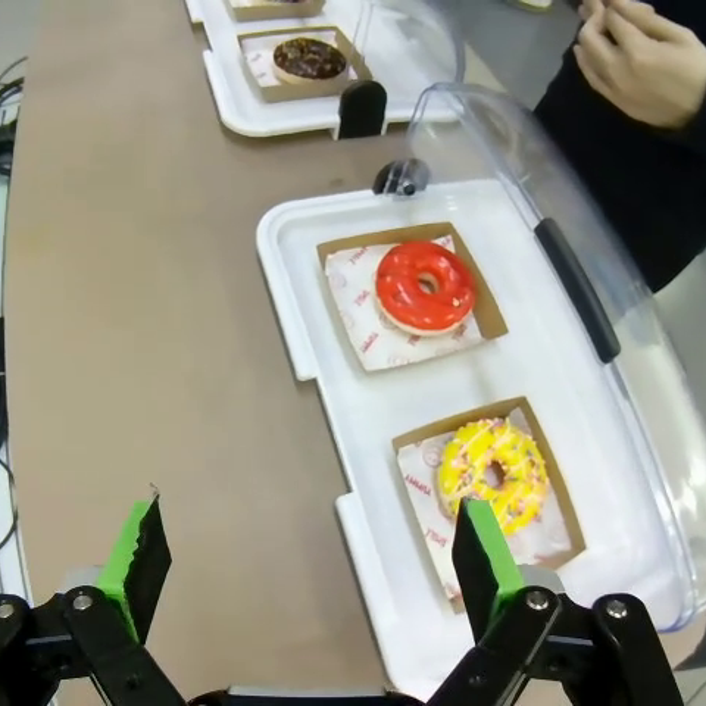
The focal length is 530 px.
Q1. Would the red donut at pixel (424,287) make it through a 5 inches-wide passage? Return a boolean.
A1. True

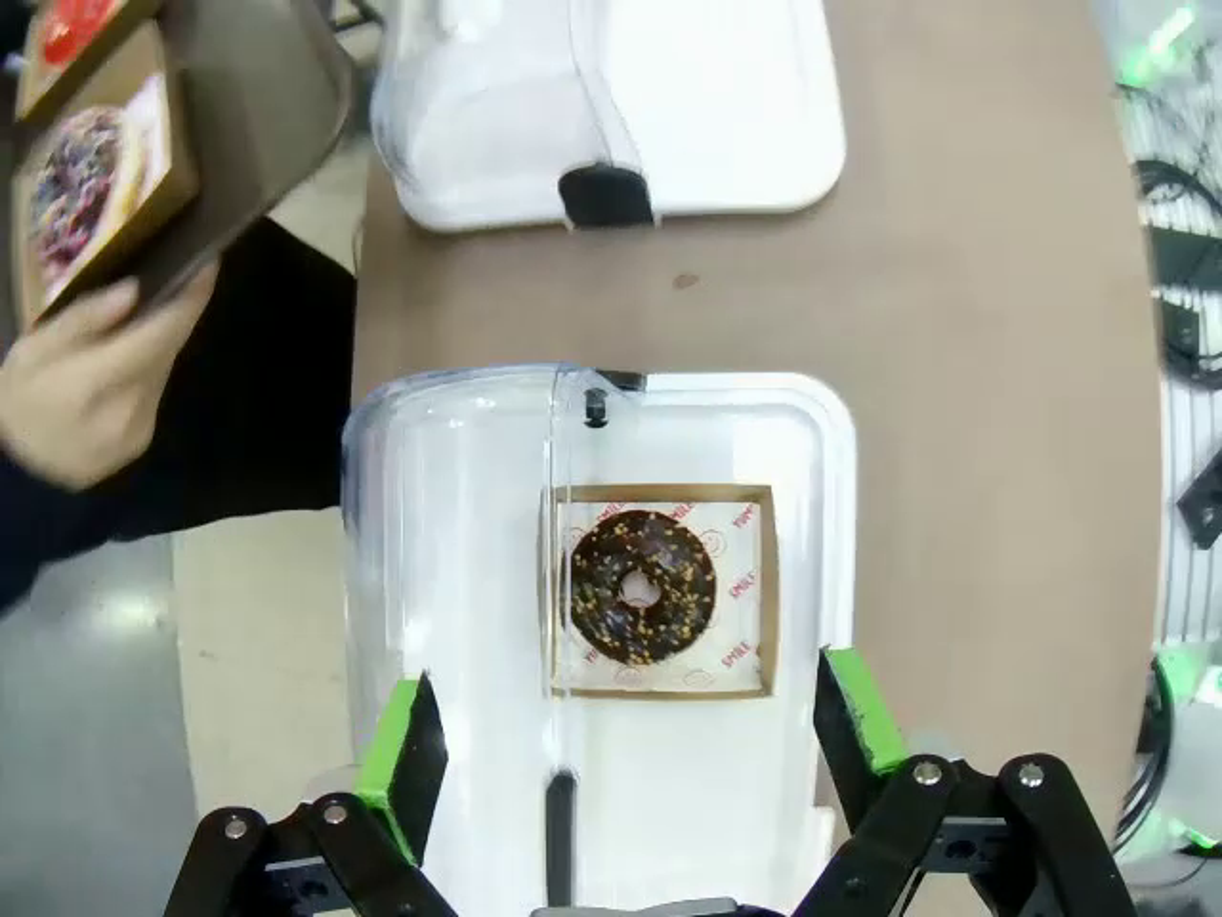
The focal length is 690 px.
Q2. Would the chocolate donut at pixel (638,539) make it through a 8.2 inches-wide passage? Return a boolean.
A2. True

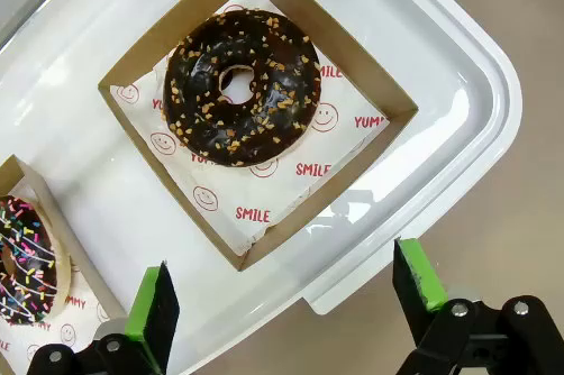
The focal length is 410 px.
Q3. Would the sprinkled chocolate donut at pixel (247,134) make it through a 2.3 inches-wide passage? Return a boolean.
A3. False

